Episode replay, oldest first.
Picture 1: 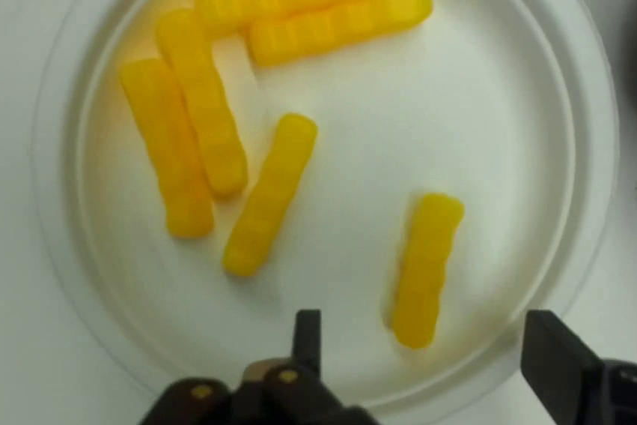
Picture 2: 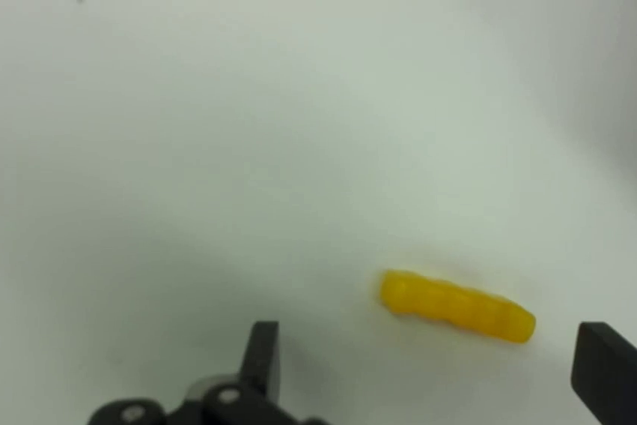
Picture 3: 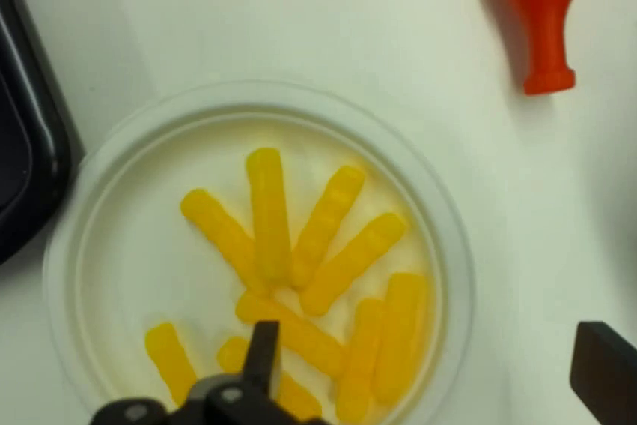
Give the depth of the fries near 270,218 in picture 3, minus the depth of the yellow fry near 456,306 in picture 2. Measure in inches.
1.5

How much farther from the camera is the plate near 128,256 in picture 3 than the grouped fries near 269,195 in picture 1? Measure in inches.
2.7

